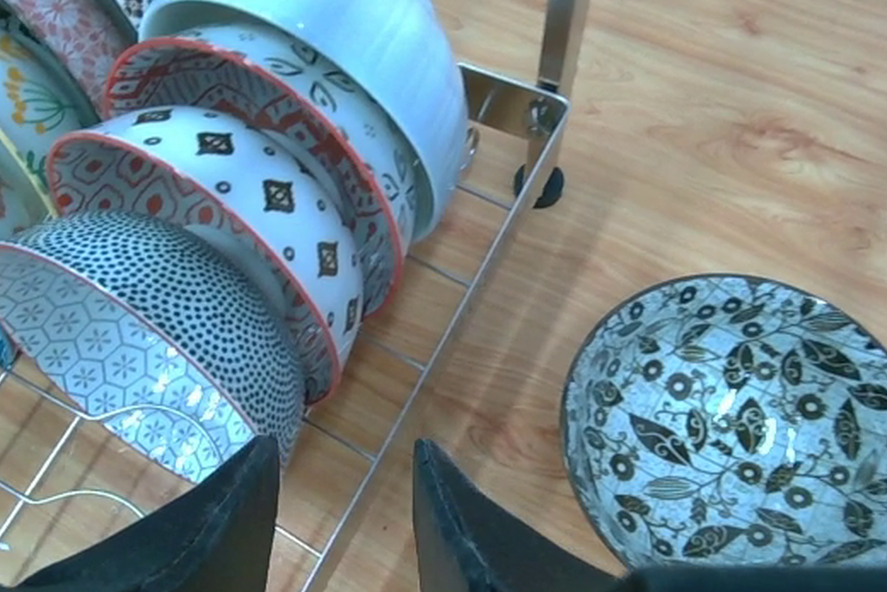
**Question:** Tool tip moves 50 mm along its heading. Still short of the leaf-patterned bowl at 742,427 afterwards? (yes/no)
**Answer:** Yes.

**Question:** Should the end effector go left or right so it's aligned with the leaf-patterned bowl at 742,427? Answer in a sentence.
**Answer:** Relative to my fingers, the leaf-patterned bowl at 742,427 is on my right.

